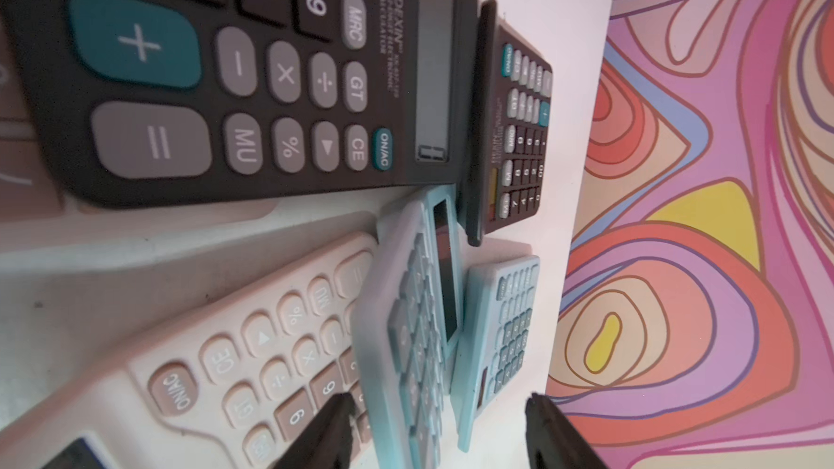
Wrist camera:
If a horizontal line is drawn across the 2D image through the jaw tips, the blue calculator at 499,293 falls above it.
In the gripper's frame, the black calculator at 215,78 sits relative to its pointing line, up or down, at 85mm up.
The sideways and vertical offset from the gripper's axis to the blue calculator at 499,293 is 48mm right and 60mm down.
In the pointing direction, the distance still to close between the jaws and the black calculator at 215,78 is 40mm.
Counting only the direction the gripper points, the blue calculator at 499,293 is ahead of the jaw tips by 135mm.
